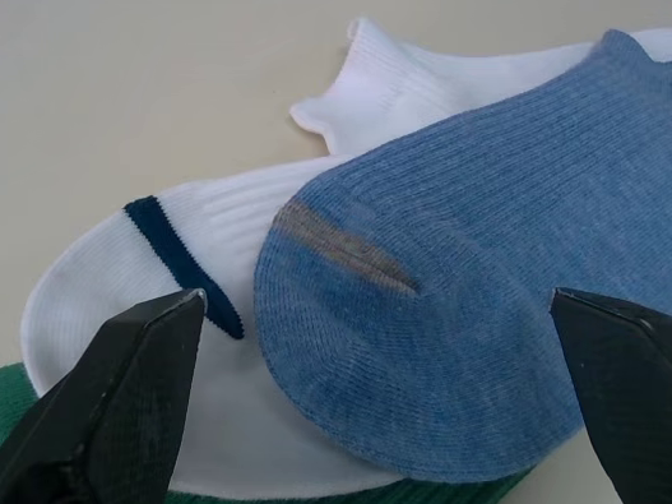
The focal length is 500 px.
(1) Check: the point at x=262, y=274 nearer than 0.08 m to camera? (yes/no)
Solution: No
(2) closer to camera: the point at x=219, y=240 or the white socks near x=217, y=391?
Solution: The white socks near x=217, y=391
(3) In the actual world, the white socks near x=217, y=391 is how far from the ribbed light blue sock near x=525, y=320?
Solution: Around 0.074 m
(4) What distance is the ribbed light blue sock near x=525, y=320 from the camera at?
Solution: Around 0.122 m
